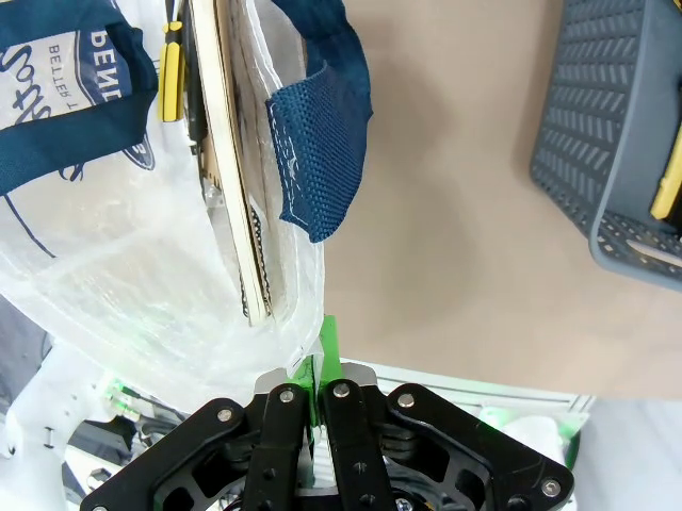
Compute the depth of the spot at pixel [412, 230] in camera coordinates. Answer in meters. Around 0.336 m.
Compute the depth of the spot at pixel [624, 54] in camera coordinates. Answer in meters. Around 0.143 m.
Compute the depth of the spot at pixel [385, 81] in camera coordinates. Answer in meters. Around 0.285 m.
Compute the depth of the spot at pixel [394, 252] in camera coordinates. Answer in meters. Around 0.347 m.
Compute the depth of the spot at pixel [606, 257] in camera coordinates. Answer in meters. Around 0.177 m.
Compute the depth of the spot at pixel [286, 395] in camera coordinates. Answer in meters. Around 0.108 m.
